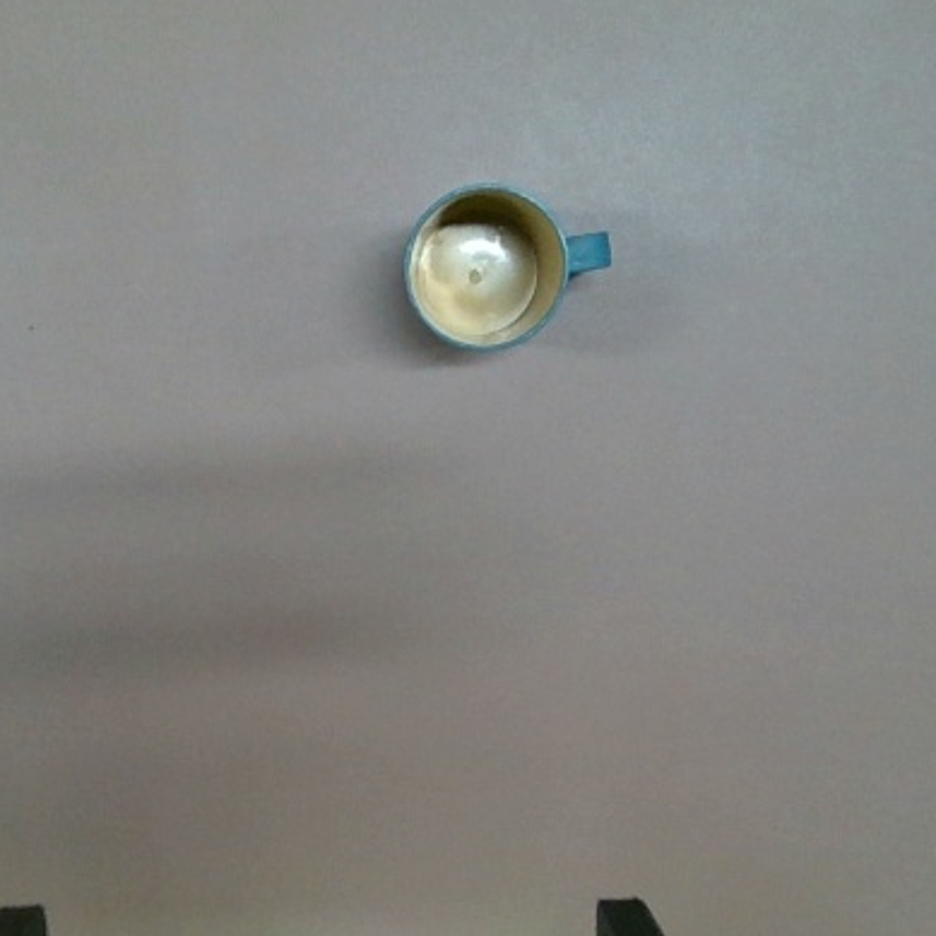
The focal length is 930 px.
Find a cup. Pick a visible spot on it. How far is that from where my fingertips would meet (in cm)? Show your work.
Where the fingertips would meet: at (327, 915), depth ~ 16.4 cm
Cup: at (492, 261), depth ~ 55.7 cm
Ahead = object depth - fingertip depth = 55.7 - 16.4 = 39.3 cm
Right of the fingertips ~ 7.3 cm
Down from the fingertips ~ -24.9 cm
Straight-line distance = sqrt(ahead**2 + right**2 + down**2) = sqrt(39.3**2 + 7.3**2 + (-24.9)**2) = 47.1 cm
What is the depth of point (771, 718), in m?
0.632
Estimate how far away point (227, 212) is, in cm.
56.1
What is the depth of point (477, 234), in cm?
55.3
